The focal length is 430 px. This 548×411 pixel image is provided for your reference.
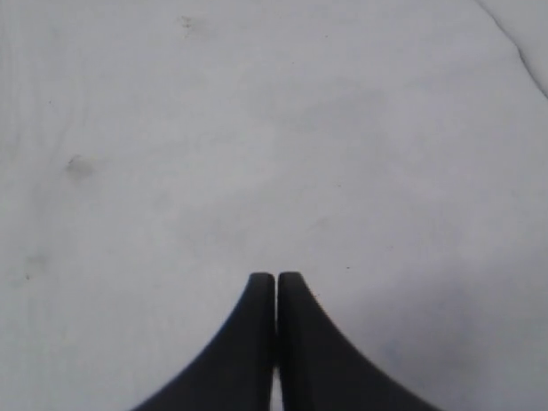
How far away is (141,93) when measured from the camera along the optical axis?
0.311 meters

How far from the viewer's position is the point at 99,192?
0.276 meters

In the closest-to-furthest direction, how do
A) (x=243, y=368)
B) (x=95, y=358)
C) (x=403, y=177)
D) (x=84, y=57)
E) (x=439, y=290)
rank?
(x=243, y=368) < (x=95, y=358) < (x=439, y=290) < (x=403, y=177) < (x=84, y=57)

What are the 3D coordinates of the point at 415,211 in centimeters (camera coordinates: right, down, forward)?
(9.1, 0.4, 28.2)

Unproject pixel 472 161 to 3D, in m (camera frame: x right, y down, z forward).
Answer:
(0.137, -0.031, 0.301)

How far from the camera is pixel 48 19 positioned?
0.337m

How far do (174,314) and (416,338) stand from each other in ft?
0.443

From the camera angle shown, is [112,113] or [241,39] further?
[241,39]

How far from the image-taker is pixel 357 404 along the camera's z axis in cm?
6.3

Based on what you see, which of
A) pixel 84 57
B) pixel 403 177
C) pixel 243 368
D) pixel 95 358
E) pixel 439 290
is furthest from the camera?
pixel 84 57

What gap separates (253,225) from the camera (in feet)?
0.892

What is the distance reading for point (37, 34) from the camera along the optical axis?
1.082 feet

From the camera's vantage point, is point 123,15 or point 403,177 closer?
point 403,177

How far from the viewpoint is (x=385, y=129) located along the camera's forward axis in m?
0.309

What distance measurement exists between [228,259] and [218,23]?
199 mm

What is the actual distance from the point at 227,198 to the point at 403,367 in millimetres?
141

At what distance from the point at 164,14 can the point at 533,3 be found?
0.316m

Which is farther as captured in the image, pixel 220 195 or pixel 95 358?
pixel 220 195

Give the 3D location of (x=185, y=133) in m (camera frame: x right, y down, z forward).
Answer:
(-0.061, -0.050, 0.299)

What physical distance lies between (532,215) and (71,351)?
11.28 inches

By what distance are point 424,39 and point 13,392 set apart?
364mm

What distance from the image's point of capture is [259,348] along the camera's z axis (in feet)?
0.266

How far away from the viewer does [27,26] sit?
333 millimetres
